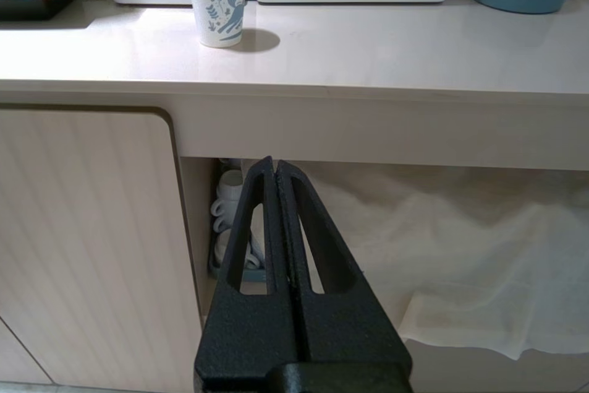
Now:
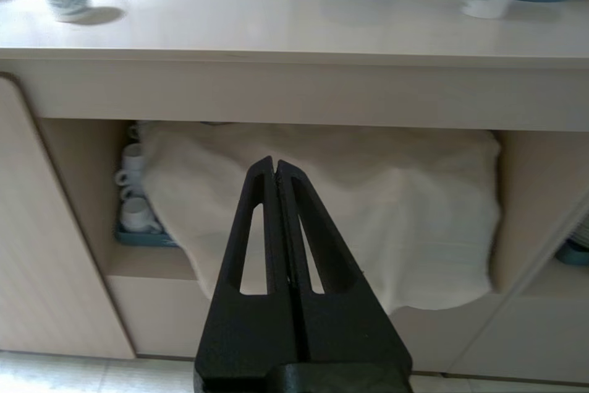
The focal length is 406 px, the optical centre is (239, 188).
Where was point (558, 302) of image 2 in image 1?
out of view
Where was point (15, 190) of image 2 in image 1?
[132, 232]
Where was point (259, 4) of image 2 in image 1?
[424, 27]
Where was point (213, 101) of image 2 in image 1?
[395, 141]
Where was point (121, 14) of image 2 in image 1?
[278, 40]
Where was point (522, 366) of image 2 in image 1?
out of view
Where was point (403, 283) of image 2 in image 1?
[534, 326]
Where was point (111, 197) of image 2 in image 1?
[207, 228]
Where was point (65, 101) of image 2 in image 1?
[218, 139]
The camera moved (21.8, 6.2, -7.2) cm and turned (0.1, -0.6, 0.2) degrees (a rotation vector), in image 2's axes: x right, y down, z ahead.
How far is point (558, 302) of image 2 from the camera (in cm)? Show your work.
Same point in image 1: out of view, so can't triangulate
Depth ≈ 79.0 cm
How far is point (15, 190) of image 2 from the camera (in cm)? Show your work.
Same point in image 1: (132, 232)
Lens distortion: small
Without the rotation = (132, 232) rotated by (-0.1, 0.6, -0.2) degrees = (137, 233)
Parallax in x = 137 - 15 = 122 px
Pixels from centre = 137 - 239 = -102 px
Depth = (focal length * move right - pixels from centre * move ahead) / parallax = (406 * 21.8 - (-102) * (-7.2)) / 122 = (8850.8 - 734.4) / 122 = 8116.4 / 122 = 66.5 cm
